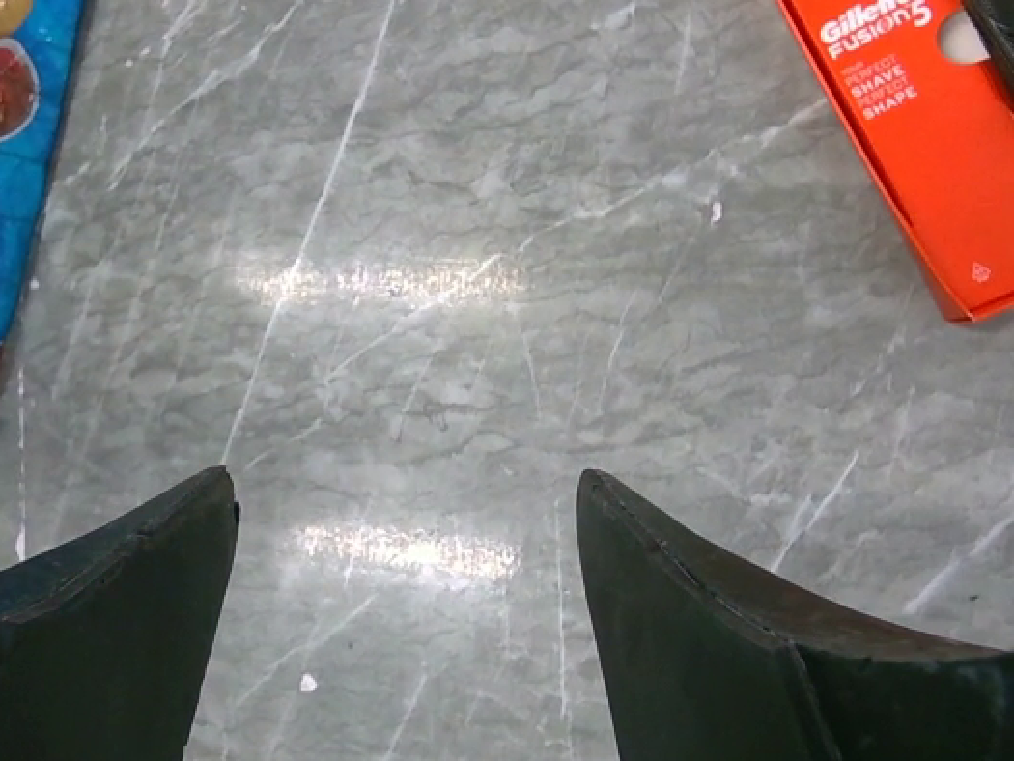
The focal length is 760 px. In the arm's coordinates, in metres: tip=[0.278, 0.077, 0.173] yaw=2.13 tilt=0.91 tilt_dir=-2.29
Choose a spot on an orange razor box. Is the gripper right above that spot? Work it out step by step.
Orange razor box: pixel (872, 2)
Where the gripper would land: (566, 432)
Offset right in the image ≈ 0.104 m
Offset up in the image ≈ 0.145 m
Image right, in the arm's axes = (cos(yaw), sin(yaw)) = (cos(2.13), sin(2.13)) = (-0.531, 0.848)
Image up, in the arm's axes = (-sin(yaw), cos(yaw)) = (-0.848, -0.531)
Move = offset right * image right + offset up * image up = 0.104 * (-0.531, 0.848) + 0.145 * (-0.848, -0.531) = (-0.178, 0.011) m
Goal = tip + move = (0.278, 0.077) + (-0.178, 0.011) = (0.100, 0.088) m
Distance to move = sqrt((-0.178)^2 + 0.011^2) = 0.178 m
Lined up (within 0.02 m)? 0.178 >= 0.02, so no
